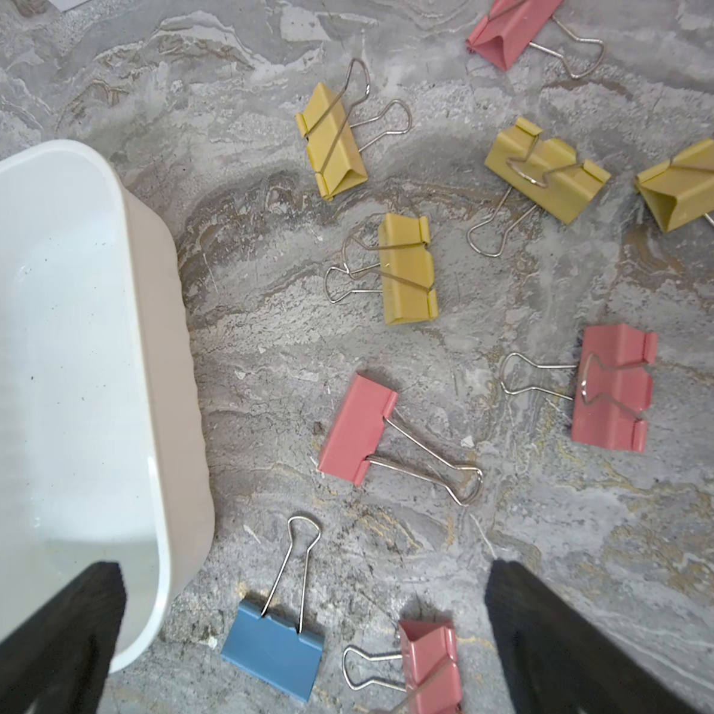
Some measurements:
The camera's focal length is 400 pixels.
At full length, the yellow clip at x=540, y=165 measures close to 5.0 centimetres.
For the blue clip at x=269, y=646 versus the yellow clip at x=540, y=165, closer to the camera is the yellow clip.
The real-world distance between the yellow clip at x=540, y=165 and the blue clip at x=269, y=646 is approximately 26.4 centimetres.
